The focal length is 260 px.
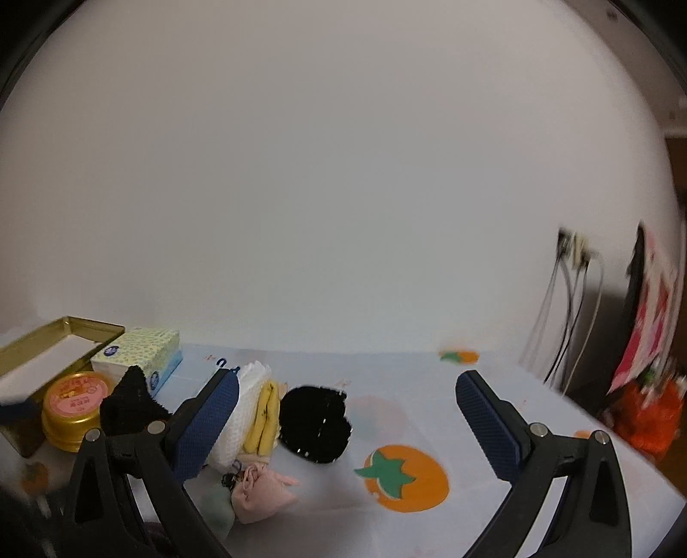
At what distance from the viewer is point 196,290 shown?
0.378 meters

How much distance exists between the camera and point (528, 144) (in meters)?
0.403

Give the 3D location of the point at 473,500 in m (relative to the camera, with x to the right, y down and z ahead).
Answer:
(0.108, 0.174, 0.153)

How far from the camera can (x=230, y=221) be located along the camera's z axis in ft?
1.190

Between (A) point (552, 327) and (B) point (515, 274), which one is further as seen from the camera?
(A) point (552, 327)

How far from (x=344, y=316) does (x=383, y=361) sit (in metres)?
0.099

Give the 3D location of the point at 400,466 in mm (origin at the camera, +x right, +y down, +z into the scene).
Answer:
(49, 156, 201)

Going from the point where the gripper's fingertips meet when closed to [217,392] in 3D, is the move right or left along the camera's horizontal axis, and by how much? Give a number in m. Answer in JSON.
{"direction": "left", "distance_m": 0.050}

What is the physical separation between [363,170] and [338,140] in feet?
0.201

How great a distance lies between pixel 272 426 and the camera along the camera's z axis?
0.623ft

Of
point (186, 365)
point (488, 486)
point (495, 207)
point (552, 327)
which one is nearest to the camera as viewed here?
point (488, 486)

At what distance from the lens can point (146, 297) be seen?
0.363m

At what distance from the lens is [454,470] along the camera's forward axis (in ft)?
0.633

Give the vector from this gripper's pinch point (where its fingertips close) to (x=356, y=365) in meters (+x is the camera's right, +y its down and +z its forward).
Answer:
(0.014, 0.073, 0.273)

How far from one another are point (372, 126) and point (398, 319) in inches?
12.87

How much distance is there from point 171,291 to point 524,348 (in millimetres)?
750

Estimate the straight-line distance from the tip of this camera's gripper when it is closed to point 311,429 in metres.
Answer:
0.112

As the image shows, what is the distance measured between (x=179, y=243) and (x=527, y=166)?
2.250 feet

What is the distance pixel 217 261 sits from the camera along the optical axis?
1.227ft

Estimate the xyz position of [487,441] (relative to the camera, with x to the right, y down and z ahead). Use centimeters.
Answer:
(4.9, 5.1, 7.3)

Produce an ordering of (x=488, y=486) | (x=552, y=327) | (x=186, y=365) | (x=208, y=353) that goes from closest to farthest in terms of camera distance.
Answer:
(x=488, y=486), (x=186, y=365), (x=208, y=353), (x=552, y=327)

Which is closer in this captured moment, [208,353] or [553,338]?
[208,353]

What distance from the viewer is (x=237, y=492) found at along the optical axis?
12.7cm

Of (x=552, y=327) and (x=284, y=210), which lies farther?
(x=552, y=327)

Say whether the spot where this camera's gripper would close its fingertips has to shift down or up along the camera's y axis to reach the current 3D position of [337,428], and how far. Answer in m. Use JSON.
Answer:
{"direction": "down", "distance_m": 0.079}

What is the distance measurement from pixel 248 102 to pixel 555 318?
32.15 inches

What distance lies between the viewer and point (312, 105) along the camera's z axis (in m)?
0.333
